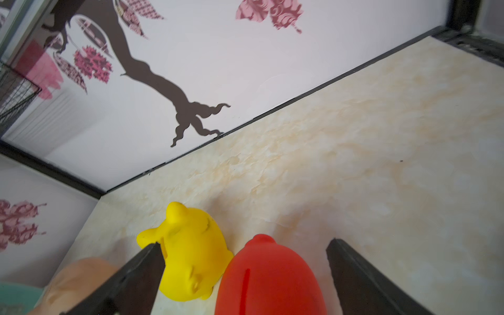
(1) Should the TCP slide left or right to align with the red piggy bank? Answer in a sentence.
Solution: The red piggy bank is positioned to the gripper's right.
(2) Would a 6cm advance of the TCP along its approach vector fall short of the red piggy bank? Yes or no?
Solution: no
